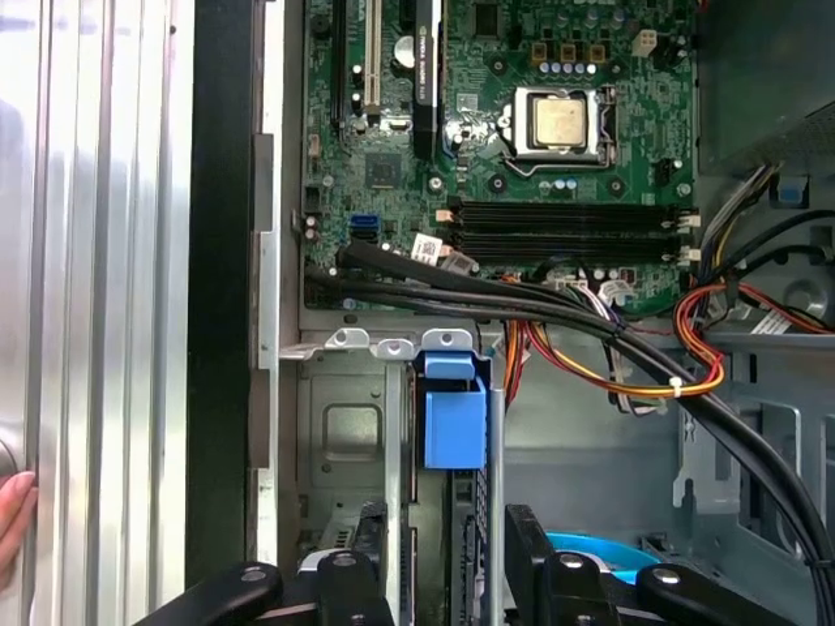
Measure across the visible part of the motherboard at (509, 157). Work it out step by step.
Actual size ≈ 24.4 cm
Edge pixels: (304, 157), (693, 157)
Size in pixels = 693 - 304 = 389 px
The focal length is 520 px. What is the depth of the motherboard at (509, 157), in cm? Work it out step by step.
Distance from the camera = focal length × actual size / size in pixels = 520 × 24.4 / 389 = 32.6 cm
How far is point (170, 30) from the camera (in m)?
0.335
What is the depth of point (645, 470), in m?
0.336
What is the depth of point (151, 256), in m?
0.331
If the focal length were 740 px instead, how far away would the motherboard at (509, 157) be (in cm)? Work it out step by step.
Distance from the camera = focal length × actual size / size in pixels = 740 × 24.4 / 389 = 46.4 cm
